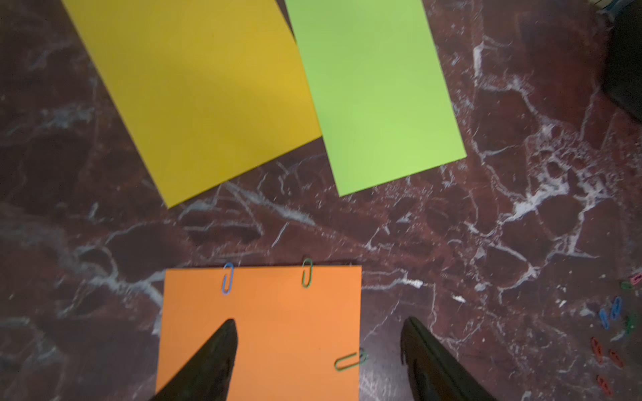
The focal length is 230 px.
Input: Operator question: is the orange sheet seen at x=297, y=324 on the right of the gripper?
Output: No.
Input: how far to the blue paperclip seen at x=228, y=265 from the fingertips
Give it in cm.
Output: 10.3 centimetres.
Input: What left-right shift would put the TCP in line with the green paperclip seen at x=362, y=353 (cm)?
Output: Right by 3.6 centimetres.
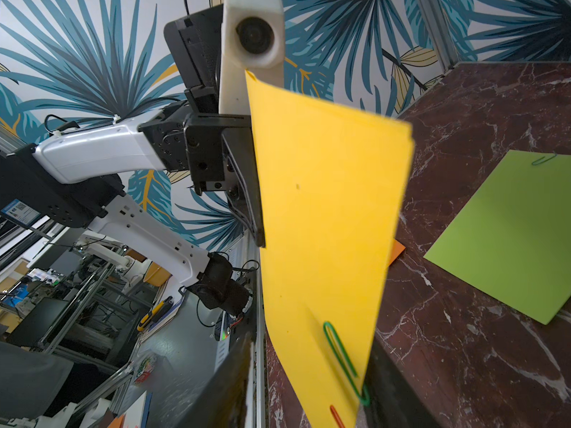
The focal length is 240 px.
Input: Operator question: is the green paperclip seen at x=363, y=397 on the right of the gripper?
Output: Yes.
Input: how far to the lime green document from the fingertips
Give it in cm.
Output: 33.5 centimetres.
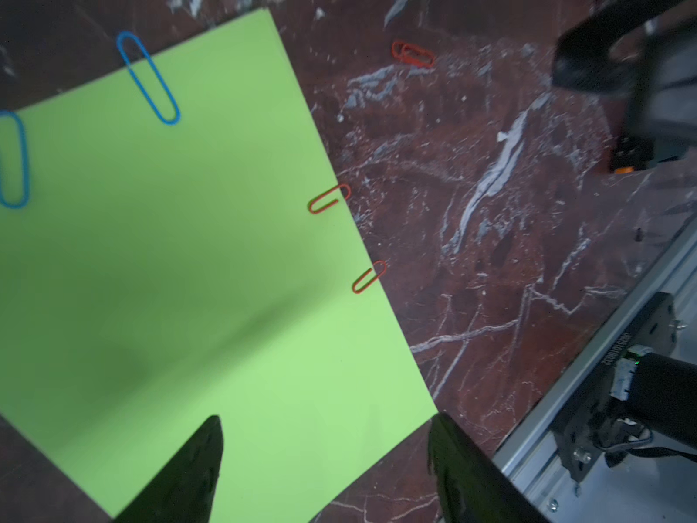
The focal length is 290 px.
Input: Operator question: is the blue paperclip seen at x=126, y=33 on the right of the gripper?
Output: No.
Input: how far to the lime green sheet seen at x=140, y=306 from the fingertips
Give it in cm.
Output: 8.4 centimetres.
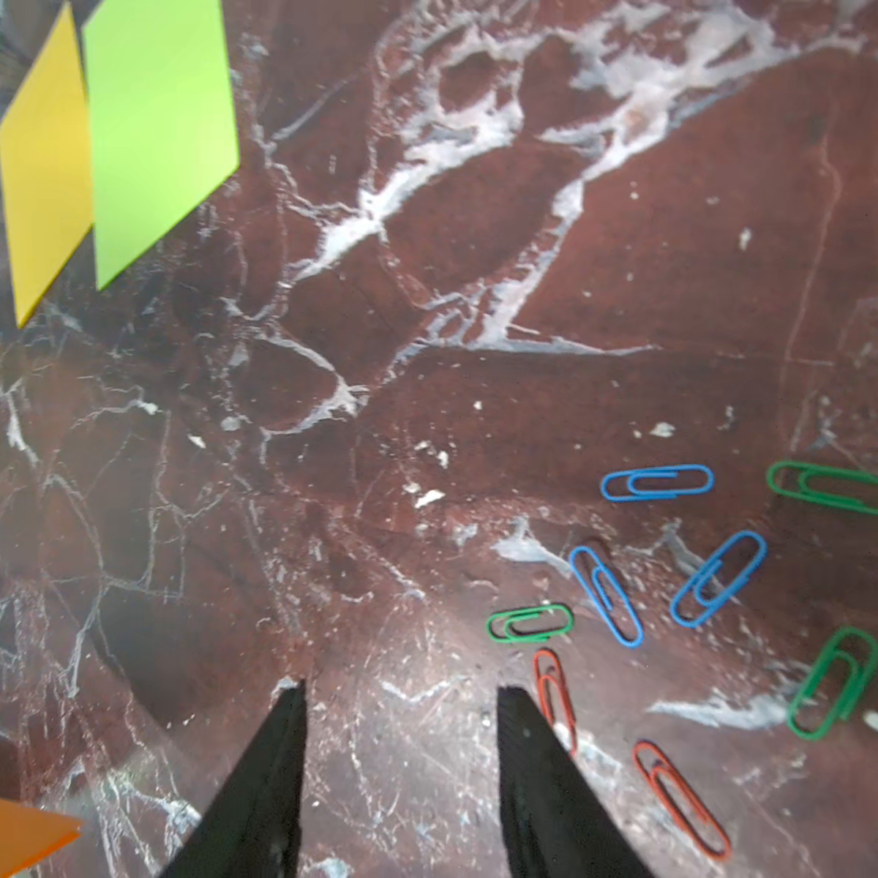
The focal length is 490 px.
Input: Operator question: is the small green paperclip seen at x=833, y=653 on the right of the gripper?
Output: Yes.
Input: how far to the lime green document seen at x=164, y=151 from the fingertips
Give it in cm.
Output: 32.8 centimetres.
